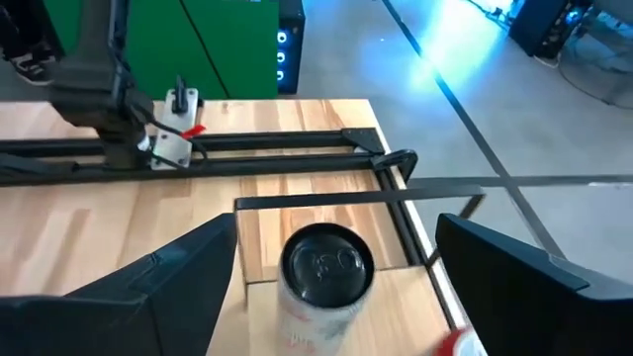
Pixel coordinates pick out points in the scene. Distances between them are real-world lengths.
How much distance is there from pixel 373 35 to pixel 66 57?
283.6cm

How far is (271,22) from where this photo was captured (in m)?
1.290

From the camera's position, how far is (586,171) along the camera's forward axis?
1.856 metres

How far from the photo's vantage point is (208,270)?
82 millimetres

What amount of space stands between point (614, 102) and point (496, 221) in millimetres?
1777

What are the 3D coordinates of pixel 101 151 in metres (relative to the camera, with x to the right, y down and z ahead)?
(-0.311, -0.033, 0.465)

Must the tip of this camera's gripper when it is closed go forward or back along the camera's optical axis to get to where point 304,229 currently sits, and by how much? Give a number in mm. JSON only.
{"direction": "forward", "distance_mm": 89}

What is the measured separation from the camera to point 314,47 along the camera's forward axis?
8.440 feet

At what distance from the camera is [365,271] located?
186 mm

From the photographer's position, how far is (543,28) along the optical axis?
104.55 inches

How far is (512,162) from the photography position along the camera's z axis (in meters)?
1.855

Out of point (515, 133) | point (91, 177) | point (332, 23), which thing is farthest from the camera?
point (332, 23)

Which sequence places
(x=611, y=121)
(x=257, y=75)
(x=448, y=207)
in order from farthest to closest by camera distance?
(x=611, y=121) > (x=448, y=207) > (x=257, y=75)

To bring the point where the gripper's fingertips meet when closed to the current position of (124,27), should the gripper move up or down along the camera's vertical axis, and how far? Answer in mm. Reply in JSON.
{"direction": "up", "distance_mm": 196}

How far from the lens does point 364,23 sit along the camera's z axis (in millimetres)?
2982

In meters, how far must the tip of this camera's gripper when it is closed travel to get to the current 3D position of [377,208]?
0.367

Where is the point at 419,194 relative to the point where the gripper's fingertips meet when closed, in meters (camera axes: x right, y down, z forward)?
(0.072, -0.003, 0.144)

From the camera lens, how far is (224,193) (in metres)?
0.460

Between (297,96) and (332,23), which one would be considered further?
(332,23)

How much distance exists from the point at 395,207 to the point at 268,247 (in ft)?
0.610

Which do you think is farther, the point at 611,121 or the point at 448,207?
the point at 611,121

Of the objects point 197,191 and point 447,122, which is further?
point 447,122

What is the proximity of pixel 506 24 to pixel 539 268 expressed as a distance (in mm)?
3941

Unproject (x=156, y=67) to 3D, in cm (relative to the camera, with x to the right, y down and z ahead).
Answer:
(-65.9, -44.5, 133.4)

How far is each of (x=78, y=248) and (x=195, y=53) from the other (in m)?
1.115

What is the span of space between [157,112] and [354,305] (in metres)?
0.506

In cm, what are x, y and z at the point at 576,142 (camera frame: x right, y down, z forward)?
(167.3, -20.1, 203.2)
